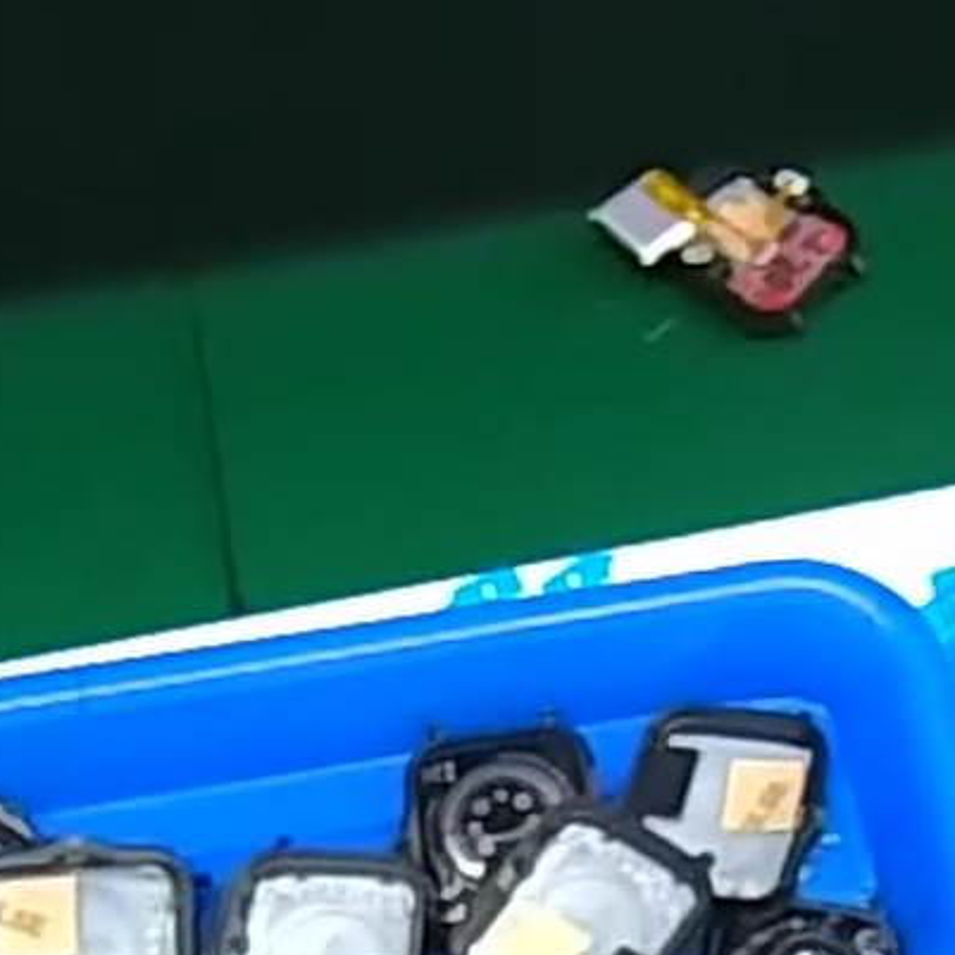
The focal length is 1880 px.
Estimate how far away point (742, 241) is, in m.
0.434
